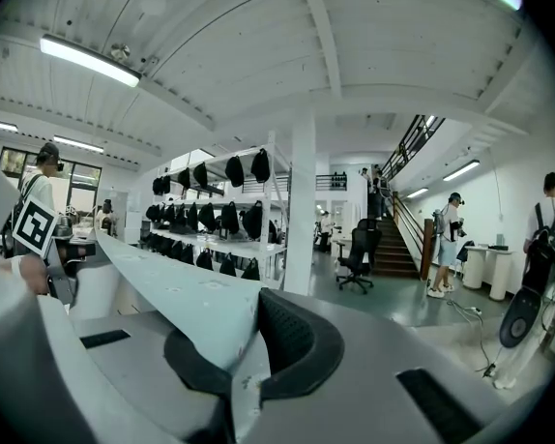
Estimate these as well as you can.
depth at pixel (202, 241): 132 cm.
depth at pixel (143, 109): 135 cm.
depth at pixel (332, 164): 678 cm.
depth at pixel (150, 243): 162 cm.
